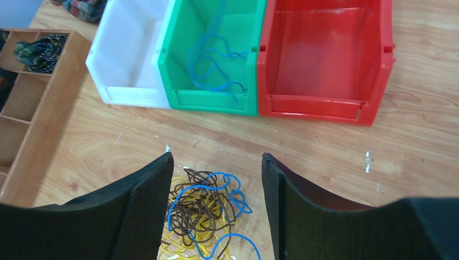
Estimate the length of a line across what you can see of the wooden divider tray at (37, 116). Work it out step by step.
Real size ≈ 27.0 cm
Edge pixels: (43, 178), (45, 29)
Size in pixels = √((45 − 43)² + (178 − 29)²) = 149 px
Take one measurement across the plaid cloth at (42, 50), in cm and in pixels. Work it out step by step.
Real size ≈ 7.1 cm
Edge pixels: (21, 41), (58, 57)
Size in pixels = √((58 − 21)² + (57 − 41)²) = 40 px
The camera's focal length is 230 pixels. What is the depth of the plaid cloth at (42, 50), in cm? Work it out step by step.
Distance = focal length × real size ÷ size in pixels = 230 × 7.1 ÷ 40 = 40.8 cm
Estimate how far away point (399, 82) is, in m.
0.266
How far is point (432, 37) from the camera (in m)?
0.268
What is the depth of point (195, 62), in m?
0.341
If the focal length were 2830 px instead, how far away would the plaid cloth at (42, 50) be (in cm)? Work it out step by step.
Distance = focal length × real size ÷ size in pixels = 2830 × 7.1 ÷ 40 = 502.3 cm
